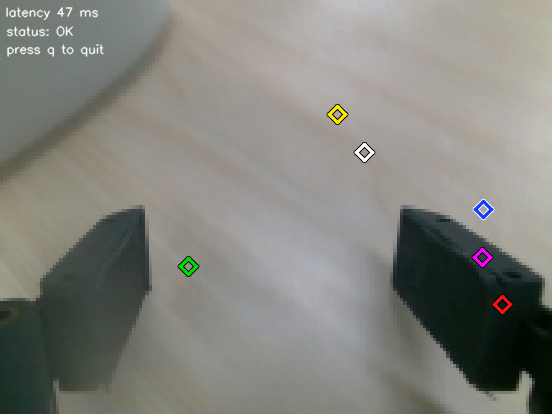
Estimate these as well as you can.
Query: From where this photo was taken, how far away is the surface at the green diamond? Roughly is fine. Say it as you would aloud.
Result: Twelve centimetres
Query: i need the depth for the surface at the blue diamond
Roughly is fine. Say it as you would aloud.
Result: Fourteen centimetres
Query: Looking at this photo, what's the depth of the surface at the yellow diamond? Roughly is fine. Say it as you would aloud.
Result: Sixteen centimetres
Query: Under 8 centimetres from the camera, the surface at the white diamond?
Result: Nope
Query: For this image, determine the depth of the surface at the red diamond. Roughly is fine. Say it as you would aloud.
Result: Seven centimetres
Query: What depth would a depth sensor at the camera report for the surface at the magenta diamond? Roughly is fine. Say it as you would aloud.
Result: Seven centimetres
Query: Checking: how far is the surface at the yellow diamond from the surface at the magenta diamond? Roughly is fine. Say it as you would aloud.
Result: Ten centimetres
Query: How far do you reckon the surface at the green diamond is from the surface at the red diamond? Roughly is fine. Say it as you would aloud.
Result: Nine centimetres
